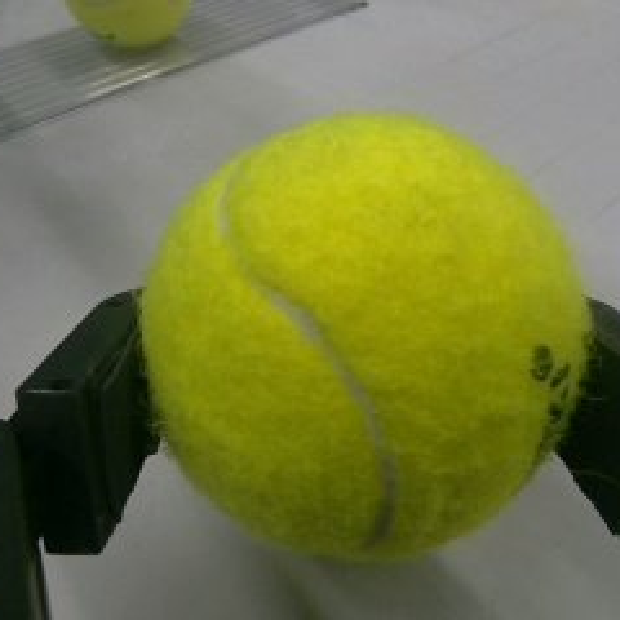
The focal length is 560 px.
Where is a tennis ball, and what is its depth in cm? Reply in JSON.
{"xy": [365, 319], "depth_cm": 6.3}
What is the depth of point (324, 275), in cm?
6.3
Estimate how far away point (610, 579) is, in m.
0.12
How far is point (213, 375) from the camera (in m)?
0.07
